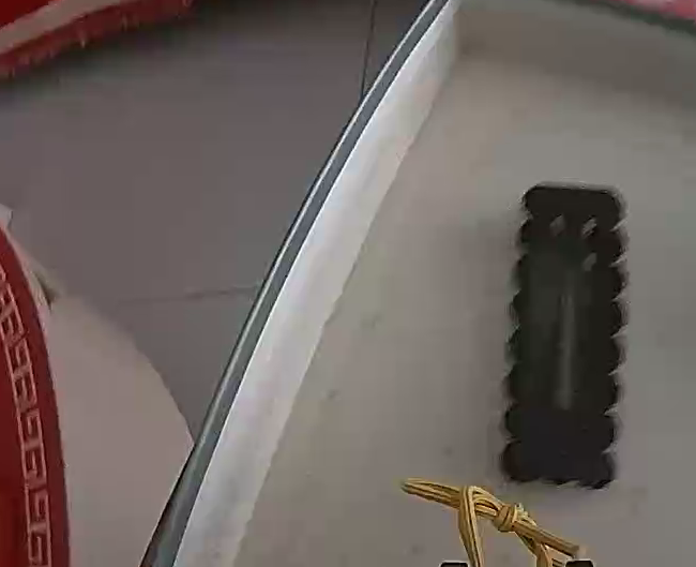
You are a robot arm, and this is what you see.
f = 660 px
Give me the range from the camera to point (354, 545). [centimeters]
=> About 15.4 centimeters from the camera.
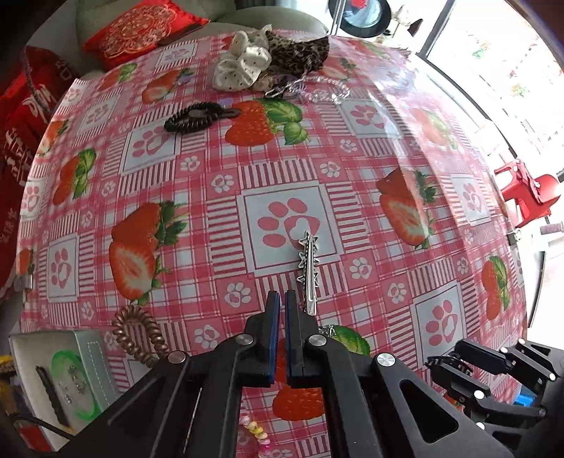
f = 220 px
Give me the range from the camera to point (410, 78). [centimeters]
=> About 27.6 centimeters from the camera.
